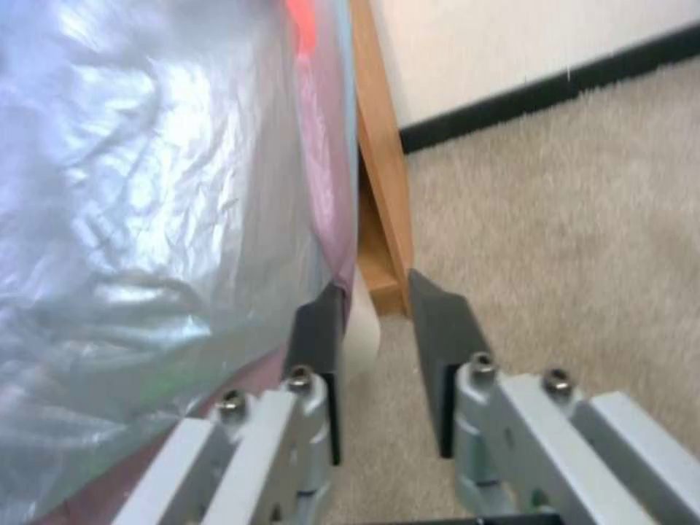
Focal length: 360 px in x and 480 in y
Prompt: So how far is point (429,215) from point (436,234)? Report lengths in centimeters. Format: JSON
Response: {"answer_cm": 5}

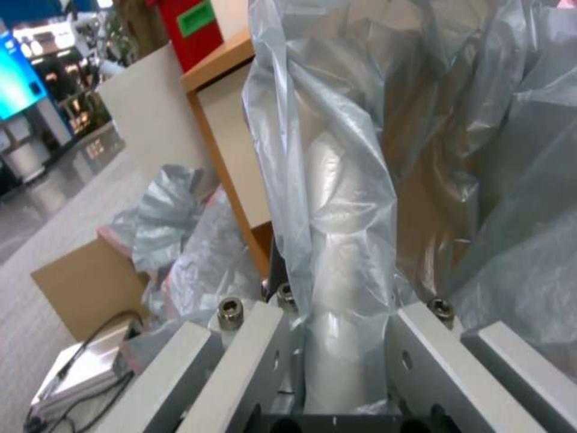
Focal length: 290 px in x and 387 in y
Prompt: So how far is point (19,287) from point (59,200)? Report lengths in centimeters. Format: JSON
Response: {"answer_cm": 140}

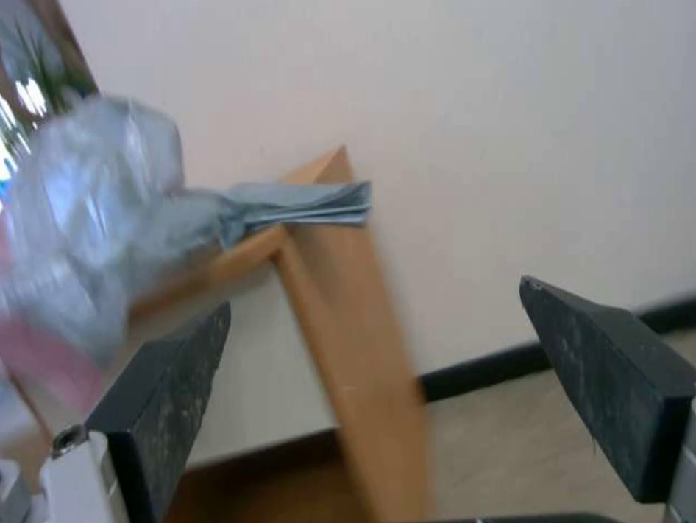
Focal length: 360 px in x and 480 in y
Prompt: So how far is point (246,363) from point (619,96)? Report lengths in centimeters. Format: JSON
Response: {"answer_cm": 65}

